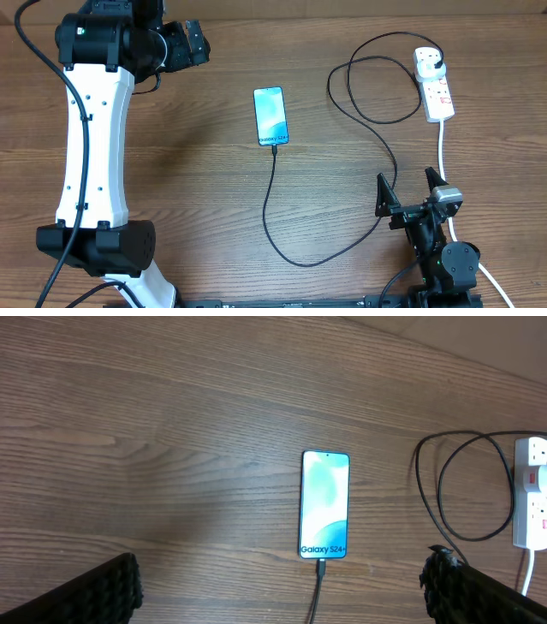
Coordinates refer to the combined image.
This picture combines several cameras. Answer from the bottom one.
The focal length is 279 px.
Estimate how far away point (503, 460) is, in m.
0.521
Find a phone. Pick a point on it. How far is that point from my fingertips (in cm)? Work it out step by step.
Where the fingertips would meet: pixel (270, 569), depth ≈ 9.5 cm
Phone: pixel (325, 504), depth ≈ 41.2 cm
Forward = object depth - fingertip depth = 41.2 - 9.5 = 31.7 cm
Right of the fingertips ≈ 7.7 cm
Down from the fingertips ≈ 1.6 cm
Distance = sqrt(forward^2 + right^2 + down^2) = sqrt(31.7^2 + 7.7^2 + 1.6^2) = 32.7 cm
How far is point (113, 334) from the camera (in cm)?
35.6
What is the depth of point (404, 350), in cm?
47.7
